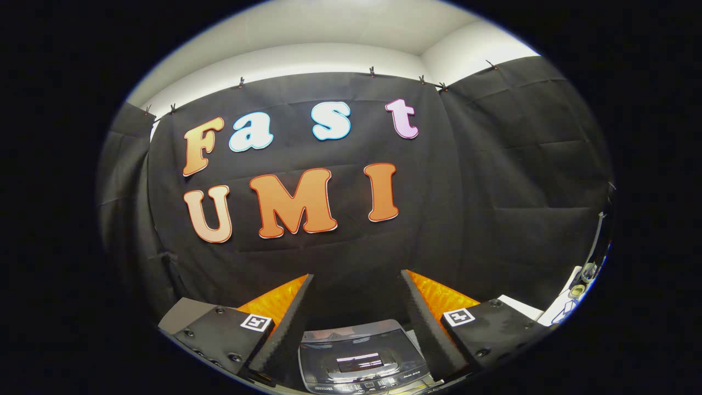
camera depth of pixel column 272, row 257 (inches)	29.5
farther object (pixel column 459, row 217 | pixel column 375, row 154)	pixel column 459, row 217
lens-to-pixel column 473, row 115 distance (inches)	34.5
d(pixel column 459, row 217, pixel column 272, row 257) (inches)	46.4
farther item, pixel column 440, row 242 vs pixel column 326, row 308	pixel column 440, row 242
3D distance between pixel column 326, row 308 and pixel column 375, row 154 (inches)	39.7
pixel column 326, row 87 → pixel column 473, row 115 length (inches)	38.9
